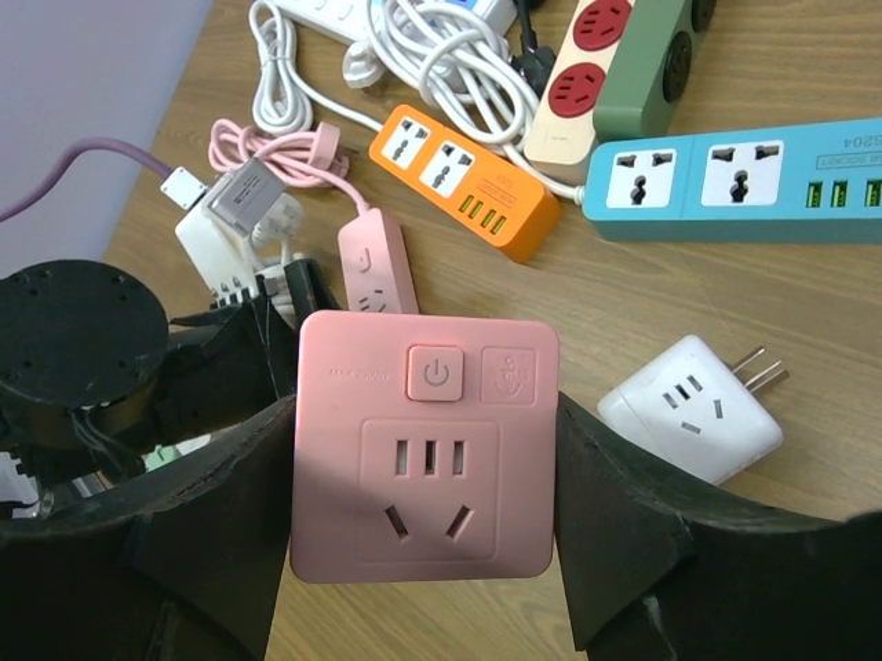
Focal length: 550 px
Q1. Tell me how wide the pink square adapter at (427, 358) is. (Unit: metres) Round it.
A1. It's about 0.06 m across.

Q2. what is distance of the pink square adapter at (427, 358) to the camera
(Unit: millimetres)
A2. 119 mm from the camera.

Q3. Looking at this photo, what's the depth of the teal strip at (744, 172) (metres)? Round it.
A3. Roughly 0.27 m from the viewpoint.

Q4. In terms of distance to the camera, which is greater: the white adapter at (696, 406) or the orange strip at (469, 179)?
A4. The orange strip is further away.

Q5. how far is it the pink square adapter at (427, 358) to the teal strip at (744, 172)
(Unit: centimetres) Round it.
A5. My estimate is 23 cm.

